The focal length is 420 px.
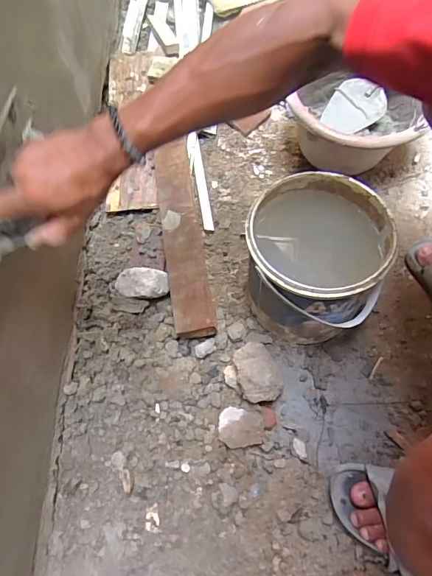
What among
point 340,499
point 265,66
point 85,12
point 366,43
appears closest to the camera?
point 366,43

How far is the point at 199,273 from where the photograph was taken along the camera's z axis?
2.092ft

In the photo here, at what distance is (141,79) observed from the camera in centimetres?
81.6

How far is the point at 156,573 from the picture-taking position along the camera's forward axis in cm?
53.6

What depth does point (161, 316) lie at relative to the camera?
657 millimetres

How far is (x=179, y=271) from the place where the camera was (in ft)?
2.094

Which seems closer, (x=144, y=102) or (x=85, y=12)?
(x=144, y=102)

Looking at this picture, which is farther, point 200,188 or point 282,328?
point 200,188

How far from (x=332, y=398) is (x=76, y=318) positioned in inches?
16.14

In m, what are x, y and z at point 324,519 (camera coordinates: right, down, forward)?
(0.142, 0.304, 0.545)

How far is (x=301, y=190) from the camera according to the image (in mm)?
570

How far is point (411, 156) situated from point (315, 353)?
40.8cm

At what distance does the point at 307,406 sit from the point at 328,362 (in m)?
0.076

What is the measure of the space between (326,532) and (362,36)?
1.818ft

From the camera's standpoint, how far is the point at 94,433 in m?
0.590

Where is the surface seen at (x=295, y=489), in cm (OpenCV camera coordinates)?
(10.5, 26.7, 55.2)

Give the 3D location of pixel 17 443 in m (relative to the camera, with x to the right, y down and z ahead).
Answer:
(-0.225, 0.176, 0.473)

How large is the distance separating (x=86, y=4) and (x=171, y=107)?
45.6 cm

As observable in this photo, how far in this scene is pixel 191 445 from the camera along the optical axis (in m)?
0.579

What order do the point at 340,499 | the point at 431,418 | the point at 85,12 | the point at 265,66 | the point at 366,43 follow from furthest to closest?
the point at 85,12
the point at 431,418
the point at 340,499
the point at 265,66
the point at 366,43

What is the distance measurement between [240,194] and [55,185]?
0.420 metres

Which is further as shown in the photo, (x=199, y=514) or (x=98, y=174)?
(x=199, y=514)

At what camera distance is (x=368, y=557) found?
524 millimetres
